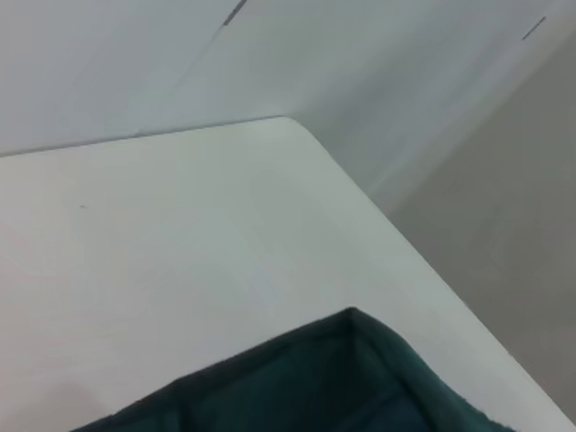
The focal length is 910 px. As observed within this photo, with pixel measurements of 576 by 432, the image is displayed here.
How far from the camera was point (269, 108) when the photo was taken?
2.543 ft

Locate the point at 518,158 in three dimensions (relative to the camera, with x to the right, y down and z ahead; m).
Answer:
(0.408, -0.103, 1.609)

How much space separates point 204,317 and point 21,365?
0.452 feet

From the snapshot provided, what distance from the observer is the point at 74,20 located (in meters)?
0.456

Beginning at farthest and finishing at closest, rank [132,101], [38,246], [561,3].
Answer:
[561,3] → [132,101] → [38,246]

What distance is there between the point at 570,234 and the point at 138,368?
4.131ft

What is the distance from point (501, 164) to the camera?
1.623m

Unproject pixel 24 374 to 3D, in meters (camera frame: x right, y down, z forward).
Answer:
(-0.123, 0.074, 0.435)

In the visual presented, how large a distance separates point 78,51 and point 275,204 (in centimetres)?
25.3

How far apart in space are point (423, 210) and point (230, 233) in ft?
3.655

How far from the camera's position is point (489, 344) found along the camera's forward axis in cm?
78.9

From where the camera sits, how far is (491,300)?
1.694 metres

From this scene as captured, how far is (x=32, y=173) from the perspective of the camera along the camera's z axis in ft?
1.761

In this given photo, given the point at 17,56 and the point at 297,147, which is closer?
the point at 17,56

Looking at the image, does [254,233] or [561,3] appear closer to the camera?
[254,233]

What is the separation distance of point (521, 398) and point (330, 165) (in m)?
0.257

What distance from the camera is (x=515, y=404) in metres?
0.741

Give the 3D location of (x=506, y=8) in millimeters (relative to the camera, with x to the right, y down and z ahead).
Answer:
(249, -237, 1032)

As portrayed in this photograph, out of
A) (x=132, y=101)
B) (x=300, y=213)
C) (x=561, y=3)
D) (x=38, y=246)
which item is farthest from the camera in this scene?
(x=561, y=3)

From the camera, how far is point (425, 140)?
1.384 meters

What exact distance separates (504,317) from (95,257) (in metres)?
1.285

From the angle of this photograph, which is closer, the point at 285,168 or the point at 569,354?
the point at 285,168

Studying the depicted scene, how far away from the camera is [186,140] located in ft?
2.234
